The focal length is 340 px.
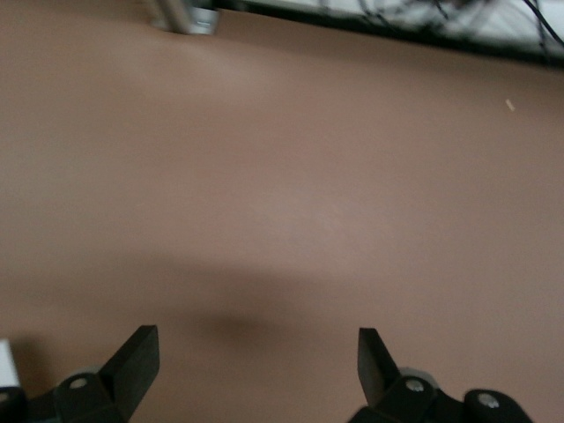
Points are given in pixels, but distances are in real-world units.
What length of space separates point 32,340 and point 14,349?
23 millimetres

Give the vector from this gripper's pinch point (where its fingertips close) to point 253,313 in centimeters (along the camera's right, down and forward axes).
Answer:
(-2.7, 6.2, 24.9)

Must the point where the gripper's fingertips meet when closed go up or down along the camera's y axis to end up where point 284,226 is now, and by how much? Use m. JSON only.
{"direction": "up", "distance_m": 0.043}

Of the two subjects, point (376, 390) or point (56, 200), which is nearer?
point (376, 390)

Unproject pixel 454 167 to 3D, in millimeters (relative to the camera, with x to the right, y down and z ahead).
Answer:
(214, -57, 426)

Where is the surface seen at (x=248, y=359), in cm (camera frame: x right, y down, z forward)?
(-4.3, 17.6, 40.9)

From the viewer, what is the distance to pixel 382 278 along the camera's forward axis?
1.364 ft

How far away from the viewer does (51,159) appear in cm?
42.4

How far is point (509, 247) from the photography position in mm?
419

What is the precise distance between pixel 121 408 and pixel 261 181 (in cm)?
32.7

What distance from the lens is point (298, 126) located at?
42.9 centimetres

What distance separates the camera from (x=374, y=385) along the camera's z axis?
0.393 feet

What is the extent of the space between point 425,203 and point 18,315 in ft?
1.696

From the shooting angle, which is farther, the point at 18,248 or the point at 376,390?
the point at 18,248

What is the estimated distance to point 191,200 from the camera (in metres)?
0.421

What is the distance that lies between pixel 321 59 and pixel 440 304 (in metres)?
0.341

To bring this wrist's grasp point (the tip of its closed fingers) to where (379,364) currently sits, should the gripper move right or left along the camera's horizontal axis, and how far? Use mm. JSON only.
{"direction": "right", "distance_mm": 44}

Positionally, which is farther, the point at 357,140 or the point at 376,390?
the point at 357,140

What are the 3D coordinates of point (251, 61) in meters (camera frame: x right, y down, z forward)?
(-0.042, -0.194, 0.435)

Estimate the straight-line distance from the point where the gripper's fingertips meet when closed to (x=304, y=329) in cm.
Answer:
26.3

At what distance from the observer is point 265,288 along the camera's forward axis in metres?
0.415

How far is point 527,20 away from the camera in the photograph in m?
0.427

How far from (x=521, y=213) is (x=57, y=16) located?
2.107 feet

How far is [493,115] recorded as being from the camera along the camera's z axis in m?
0.431

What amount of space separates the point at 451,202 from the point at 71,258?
0.474 m
